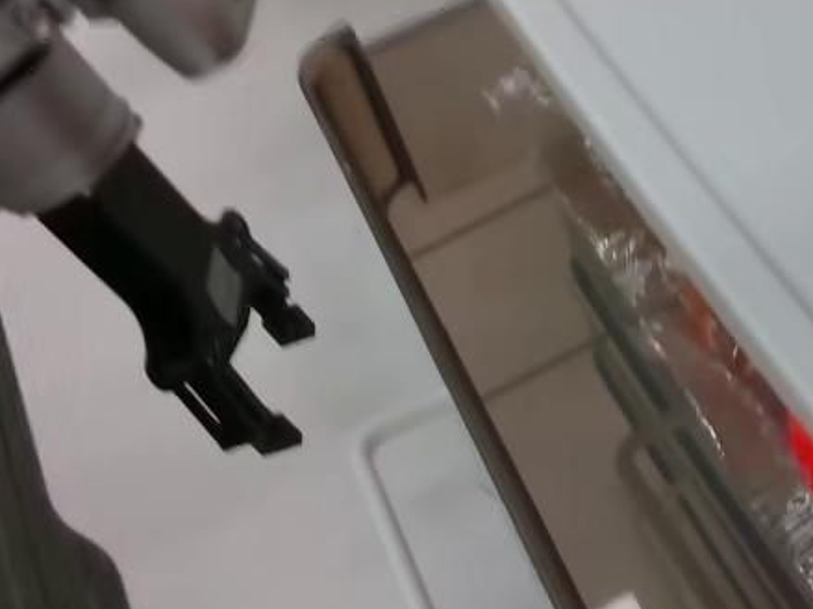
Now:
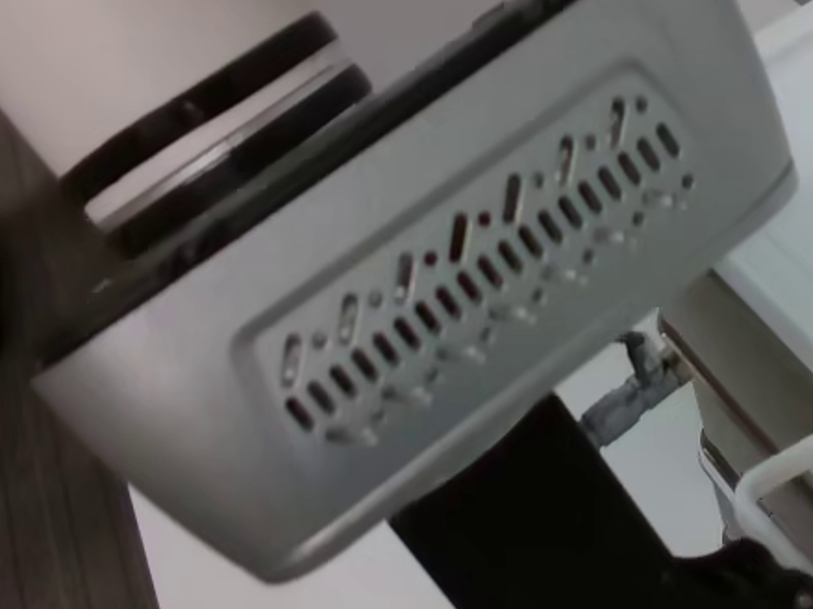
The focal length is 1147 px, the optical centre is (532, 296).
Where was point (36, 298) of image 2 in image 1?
out of view
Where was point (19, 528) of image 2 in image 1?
out of view
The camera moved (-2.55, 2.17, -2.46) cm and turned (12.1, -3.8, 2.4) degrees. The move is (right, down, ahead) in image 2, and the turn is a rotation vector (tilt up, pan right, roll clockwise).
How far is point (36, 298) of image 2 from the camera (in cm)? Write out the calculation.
Same point in image 1: out of view, so can't triangulate
Estimated depth ≈ 209.9 cm
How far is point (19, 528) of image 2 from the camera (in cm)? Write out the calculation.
Same point in image 1: out of view, so can't triangulate
Estimated depth ≈ 174.3 cm
